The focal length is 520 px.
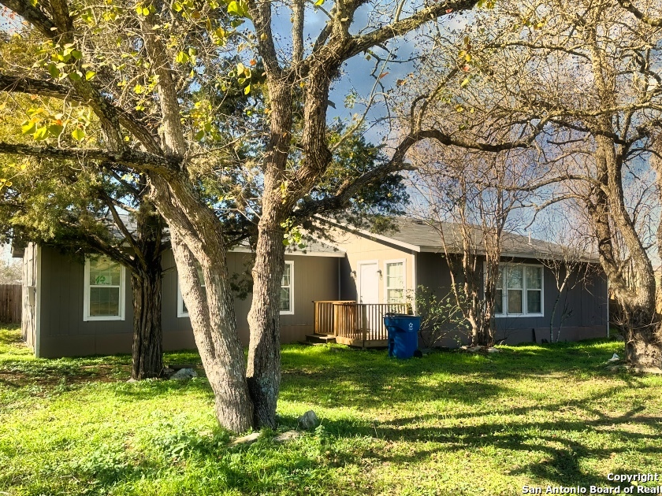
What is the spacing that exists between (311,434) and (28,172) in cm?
500

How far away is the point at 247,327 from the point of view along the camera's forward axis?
46.5 ft

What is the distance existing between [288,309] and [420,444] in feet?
33.4

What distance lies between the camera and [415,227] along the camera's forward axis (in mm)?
16945

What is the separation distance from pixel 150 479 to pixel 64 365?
7.59 meters

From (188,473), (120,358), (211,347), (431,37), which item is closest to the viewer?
(188,473)

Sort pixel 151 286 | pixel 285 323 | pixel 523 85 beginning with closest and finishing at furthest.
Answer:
pixel 523 85, pixel 151 286, pixel 285 323

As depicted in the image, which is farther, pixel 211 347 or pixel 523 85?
pixel 523 85

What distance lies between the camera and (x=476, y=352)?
12.9m

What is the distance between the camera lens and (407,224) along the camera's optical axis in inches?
661

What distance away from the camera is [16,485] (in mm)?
4037

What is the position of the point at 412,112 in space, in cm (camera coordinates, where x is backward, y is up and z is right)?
(-698, 181, 109)

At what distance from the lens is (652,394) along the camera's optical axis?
318 inches

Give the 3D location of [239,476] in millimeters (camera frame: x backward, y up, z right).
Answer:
(-4186, -1839, -731)

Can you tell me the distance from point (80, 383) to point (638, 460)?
7915 mm

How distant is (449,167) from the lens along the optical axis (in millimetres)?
11654

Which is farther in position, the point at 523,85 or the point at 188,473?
the point at 523,85

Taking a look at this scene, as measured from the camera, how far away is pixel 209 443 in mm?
4728

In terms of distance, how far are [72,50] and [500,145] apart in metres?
5.66

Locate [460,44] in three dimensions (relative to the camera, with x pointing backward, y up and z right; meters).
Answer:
(-6.73, 2.62, 1.66)

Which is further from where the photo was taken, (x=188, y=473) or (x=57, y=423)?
(x=57, y=423)

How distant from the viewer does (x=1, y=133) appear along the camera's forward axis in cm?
729

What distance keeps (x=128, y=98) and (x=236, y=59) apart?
183 cm
